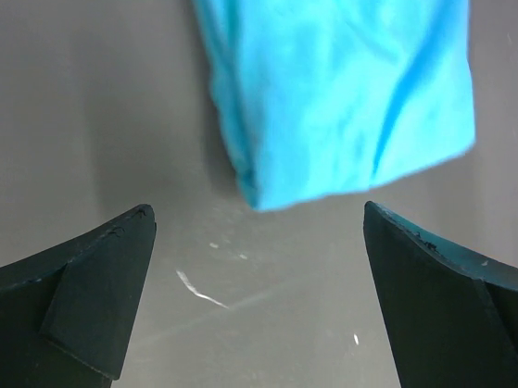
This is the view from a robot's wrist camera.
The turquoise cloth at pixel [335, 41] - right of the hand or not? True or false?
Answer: True.
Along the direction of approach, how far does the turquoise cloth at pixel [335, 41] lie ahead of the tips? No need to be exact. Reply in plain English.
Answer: Around 101 millimeters to go.
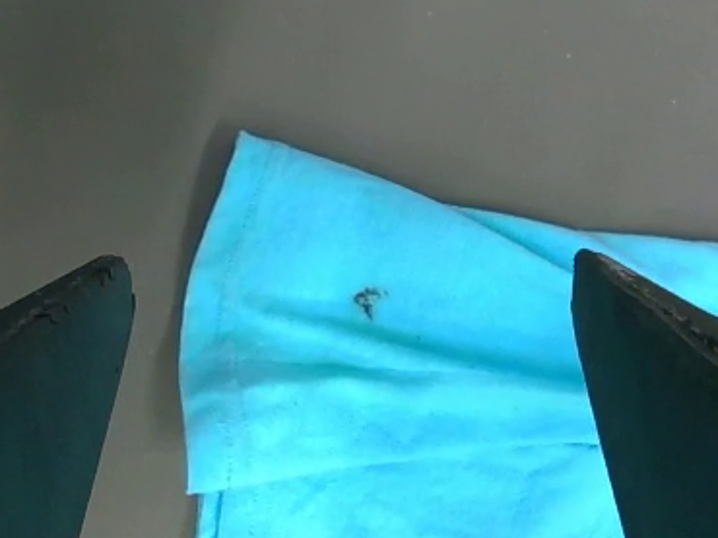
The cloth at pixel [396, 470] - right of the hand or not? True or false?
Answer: True.
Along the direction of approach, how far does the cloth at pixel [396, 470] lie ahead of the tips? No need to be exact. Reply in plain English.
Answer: Around 17 millimeters to go.
